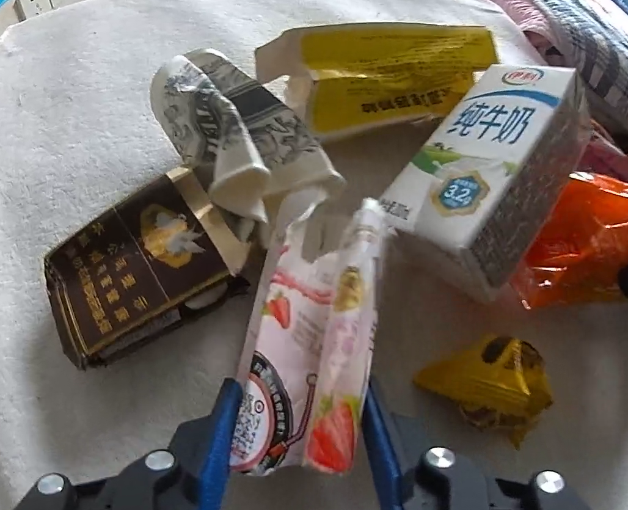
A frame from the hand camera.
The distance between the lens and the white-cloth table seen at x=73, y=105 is 18.1 centimeters.
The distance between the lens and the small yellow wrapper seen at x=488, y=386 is 11.6 centimeters.
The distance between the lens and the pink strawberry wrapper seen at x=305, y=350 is 10.9 centimeters.
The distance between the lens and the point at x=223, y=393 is 10.3 centimeters.
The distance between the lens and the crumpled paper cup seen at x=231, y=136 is 13.4 centimeters.
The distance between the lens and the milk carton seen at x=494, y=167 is 12.4 centimeters.
